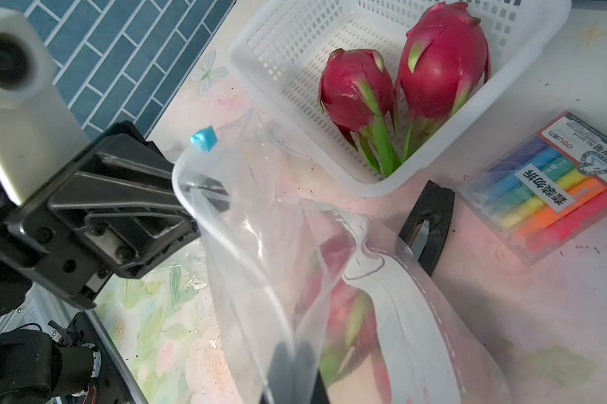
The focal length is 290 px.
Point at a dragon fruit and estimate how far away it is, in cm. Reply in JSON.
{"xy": [355, 83], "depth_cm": 34.2}
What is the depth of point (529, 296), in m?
0.284
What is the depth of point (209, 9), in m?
0.707
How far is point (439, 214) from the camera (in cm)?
32.0
